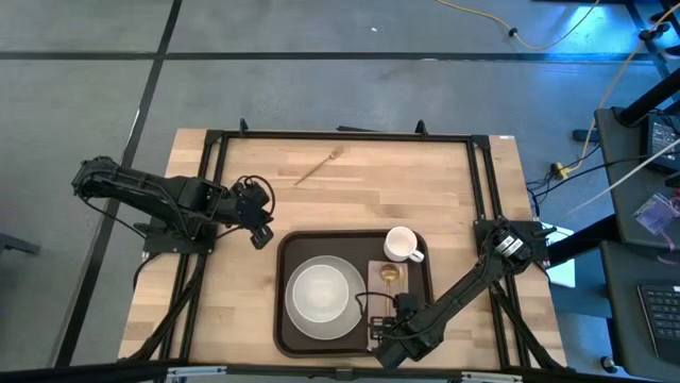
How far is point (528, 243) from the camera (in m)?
0.671
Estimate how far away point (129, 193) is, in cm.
79.5
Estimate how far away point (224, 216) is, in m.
0.695
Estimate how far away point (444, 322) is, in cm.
65.9
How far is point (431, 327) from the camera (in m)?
0.664
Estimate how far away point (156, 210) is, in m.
0.849
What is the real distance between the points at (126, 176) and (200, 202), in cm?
15.7
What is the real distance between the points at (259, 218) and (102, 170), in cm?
33.2
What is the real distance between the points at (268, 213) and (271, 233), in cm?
12.0
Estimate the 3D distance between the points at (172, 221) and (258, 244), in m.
0.271
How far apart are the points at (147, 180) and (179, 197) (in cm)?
8.0
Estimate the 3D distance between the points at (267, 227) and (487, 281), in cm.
48.2
